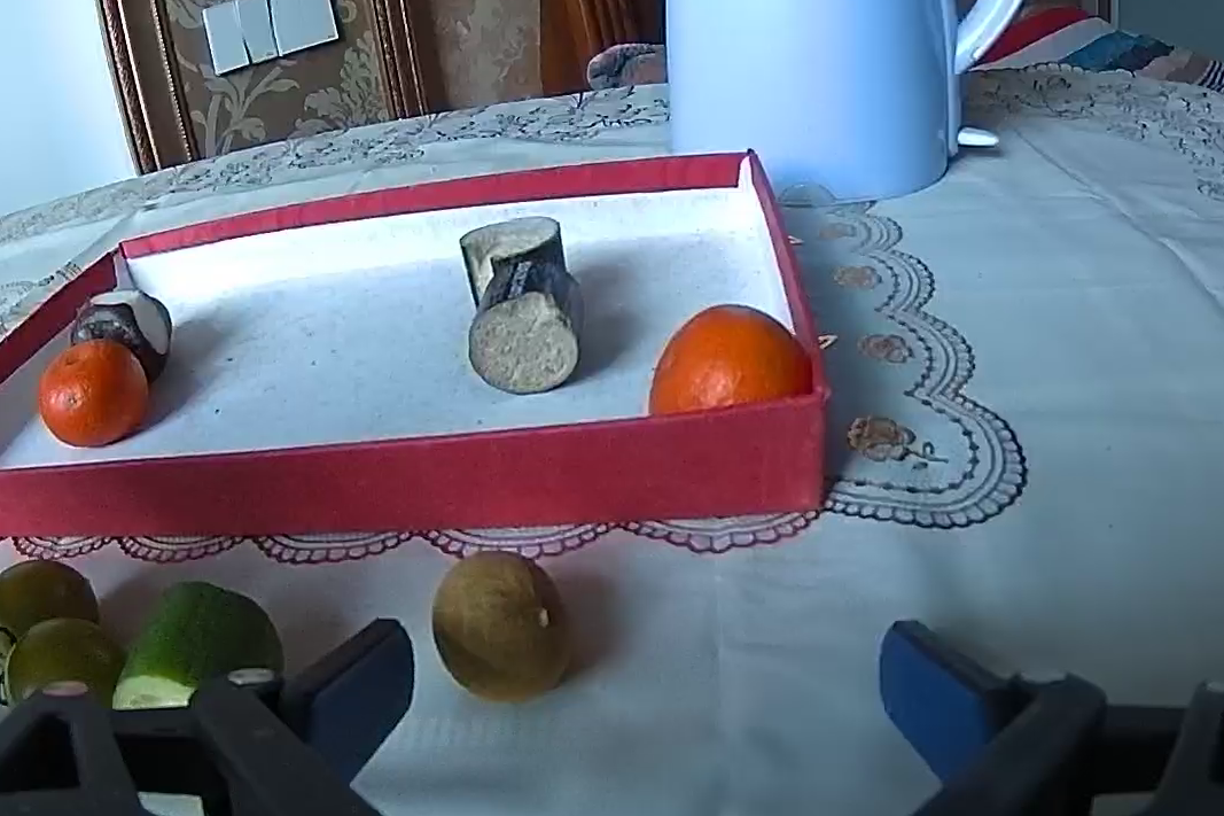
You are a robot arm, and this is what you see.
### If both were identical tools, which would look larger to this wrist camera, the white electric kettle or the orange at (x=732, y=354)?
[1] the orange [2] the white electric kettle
1

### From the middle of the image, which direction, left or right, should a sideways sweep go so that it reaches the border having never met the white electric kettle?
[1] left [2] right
1

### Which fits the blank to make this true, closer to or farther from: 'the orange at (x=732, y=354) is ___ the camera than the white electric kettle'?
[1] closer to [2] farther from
1

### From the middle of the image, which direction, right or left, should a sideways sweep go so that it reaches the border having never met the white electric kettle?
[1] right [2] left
2

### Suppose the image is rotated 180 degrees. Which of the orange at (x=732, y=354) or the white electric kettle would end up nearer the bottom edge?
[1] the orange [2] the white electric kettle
2

